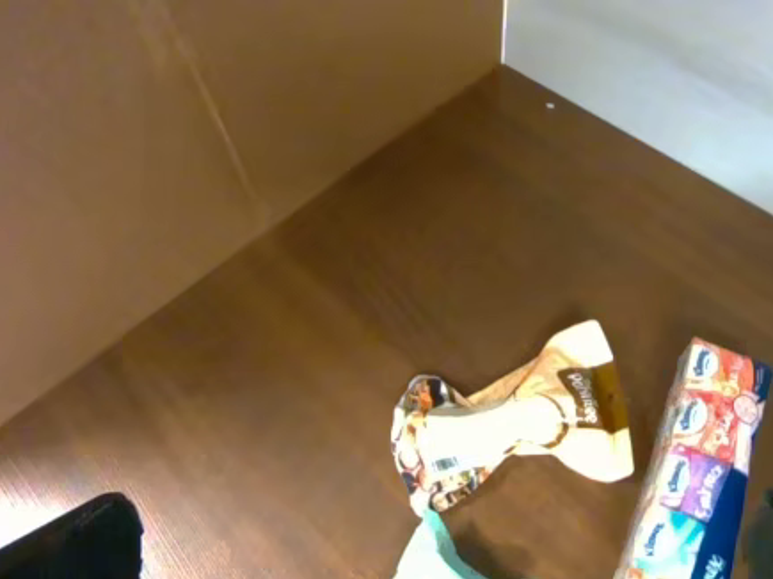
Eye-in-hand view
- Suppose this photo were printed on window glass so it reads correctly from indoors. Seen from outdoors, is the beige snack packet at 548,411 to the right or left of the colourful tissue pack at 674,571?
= right
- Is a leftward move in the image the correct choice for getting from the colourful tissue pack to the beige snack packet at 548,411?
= yes
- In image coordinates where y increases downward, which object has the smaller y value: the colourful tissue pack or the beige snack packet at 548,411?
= the beige snack packet
